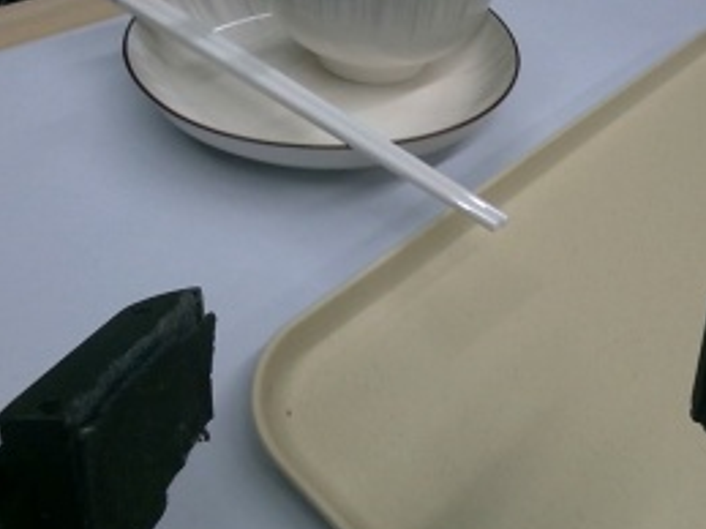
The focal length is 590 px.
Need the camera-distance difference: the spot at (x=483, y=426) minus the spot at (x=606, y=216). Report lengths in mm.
about -67 millimeters

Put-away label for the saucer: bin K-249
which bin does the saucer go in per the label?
The saucer goes in bin K-249.

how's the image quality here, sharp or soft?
a bit soft and grainy

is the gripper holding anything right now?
nothing, jaws are open

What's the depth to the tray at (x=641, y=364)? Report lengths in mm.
about 199 millimeters

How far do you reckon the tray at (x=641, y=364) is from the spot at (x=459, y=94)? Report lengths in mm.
about 162 millimeters

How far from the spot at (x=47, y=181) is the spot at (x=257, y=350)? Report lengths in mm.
about 126 millimeters

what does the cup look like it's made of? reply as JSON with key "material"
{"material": "glazed ceramic"}

